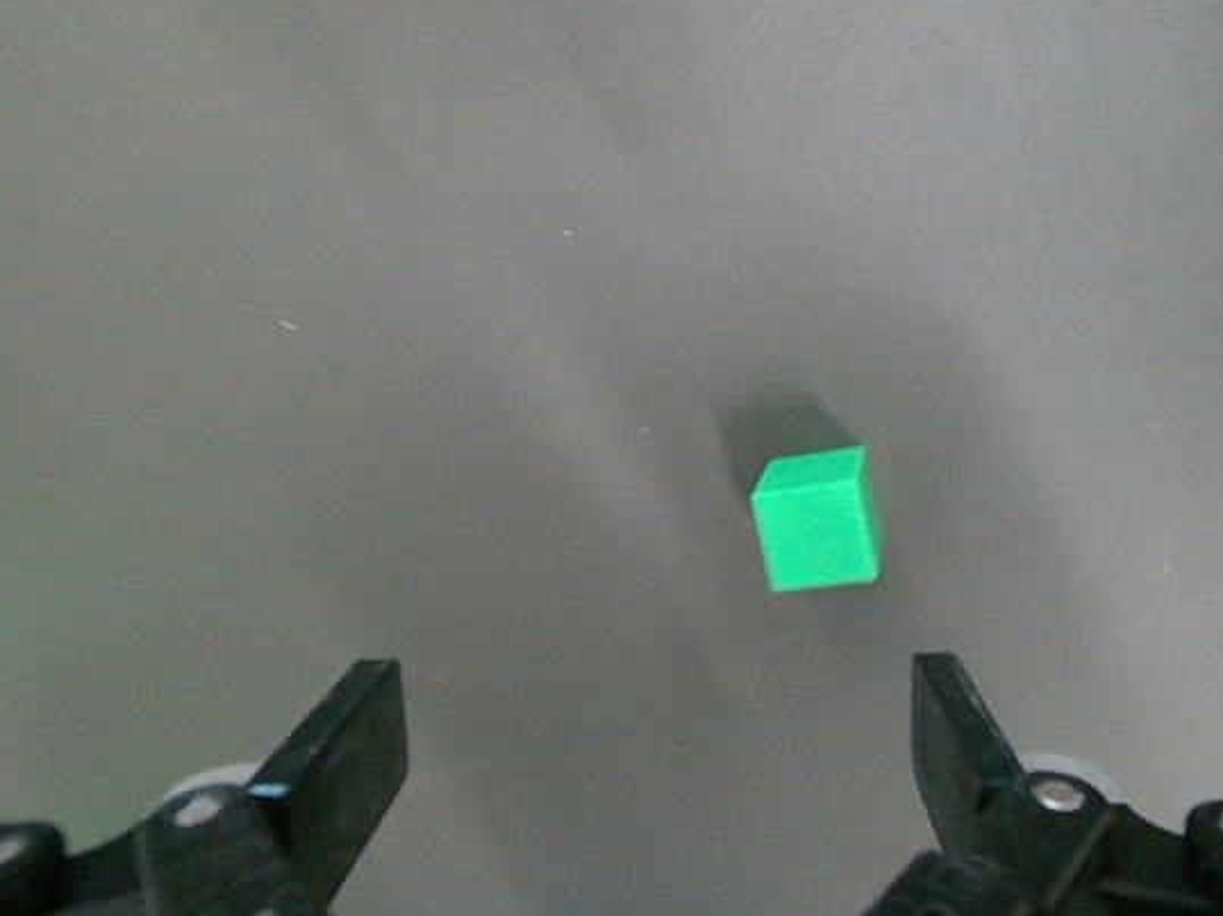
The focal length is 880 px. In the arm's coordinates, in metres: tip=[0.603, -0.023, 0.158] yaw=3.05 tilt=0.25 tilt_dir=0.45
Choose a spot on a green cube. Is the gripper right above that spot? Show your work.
Green cube: at (817, 521)
Spot straight below the gripper: (767, 490)
Offset right in the picture ≈ 0.016 m
Offset up in the picture ≈ -0.010 m
Picture right, in the arm's axes = (cos(yaw), sin(yaw)) = (cos(3.05), sin(3.05)) = (-0.996, 0.091)
Picture up, in the arm's axes = (-sin(yaw), cos(yaw)) = (-0.091, -0.996)
Move = offset right × picture right + offset up × picture up = 0.016 × (-0.996, 0.091) + (-0.010) × (-0.091, -0.996) = (-0.015, 0.011) m
New position = tip + move = (0.603, -0.023) + (-0.015, 0.011) = (0.588, -0.012) m
Length of the move = √((-0.015)² + 0.011²) = 0.019 m
Lined up (within 0.02 m)? 0.019 < 0.02, so yes
